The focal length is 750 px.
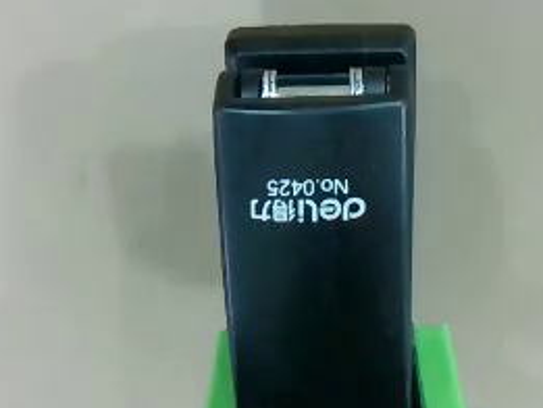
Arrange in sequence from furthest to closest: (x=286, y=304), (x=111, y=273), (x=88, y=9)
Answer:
(x=111, y=273) > (x=88, y=9) > (x=286, y=304)

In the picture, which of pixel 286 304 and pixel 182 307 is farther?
pixel 182 307

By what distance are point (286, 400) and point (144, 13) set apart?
0.083 meters

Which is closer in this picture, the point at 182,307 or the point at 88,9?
the point at 88,9

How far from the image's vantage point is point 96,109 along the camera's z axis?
0.163 metres

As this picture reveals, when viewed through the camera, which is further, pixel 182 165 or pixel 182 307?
pixel 182 307

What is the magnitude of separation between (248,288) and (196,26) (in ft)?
0.208

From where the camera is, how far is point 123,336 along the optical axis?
0.642 ft

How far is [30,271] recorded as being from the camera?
0.614 feet

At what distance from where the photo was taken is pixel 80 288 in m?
0.189

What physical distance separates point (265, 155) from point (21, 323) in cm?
11.7

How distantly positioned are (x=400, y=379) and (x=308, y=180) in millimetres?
37

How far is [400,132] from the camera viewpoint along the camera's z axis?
0.107 m

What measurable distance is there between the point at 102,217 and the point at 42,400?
70 millimetres

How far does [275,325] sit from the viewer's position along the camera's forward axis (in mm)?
116

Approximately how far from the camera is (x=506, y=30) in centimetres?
14.9

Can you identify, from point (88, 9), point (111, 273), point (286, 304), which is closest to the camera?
point (286, 304)

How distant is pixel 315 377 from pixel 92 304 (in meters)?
0.090

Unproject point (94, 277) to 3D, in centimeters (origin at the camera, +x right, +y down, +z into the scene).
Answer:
(-4.5, 1.9, 18.7)

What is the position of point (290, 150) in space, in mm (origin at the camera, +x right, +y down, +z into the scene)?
(3, -8, 108)

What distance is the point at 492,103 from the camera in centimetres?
15.8

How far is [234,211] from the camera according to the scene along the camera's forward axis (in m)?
0.111

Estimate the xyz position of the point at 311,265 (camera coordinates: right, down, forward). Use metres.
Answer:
(0.006, 0.009, 0.113)
